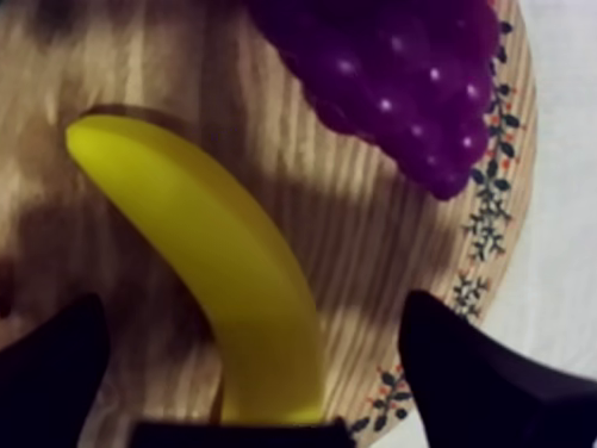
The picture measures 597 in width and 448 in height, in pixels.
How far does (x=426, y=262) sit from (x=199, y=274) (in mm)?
86

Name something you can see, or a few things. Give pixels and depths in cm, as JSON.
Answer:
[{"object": "banana", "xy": [215, 250], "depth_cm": 11.2}, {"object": "board", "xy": [157, 67], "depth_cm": 12.6}]

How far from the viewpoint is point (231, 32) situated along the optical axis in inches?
5.08

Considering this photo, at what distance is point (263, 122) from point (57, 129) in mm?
63

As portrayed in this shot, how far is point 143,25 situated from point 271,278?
3.22 inches

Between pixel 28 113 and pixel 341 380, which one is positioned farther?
pixel 341 380

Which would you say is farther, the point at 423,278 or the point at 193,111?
the point at 423,278

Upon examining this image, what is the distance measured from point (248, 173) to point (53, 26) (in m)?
0.08

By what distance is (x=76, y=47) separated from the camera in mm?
118

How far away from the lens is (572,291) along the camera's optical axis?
8.10 inches

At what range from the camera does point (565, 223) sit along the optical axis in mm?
189

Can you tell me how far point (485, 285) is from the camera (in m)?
0.17

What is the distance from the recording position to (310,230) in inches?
6.03

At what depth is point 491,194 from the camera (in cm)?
15.9

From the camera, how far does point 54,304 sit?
0.14 metres

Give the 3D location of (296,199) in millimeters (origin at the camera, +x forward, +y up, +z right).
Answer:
(149, 8, -1)

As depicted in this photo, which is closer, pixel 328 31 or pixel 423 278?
pixel 328 31

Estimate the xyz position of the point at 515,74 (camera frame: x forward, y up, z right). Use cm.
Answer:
(14.8, 5.4, 7.9)
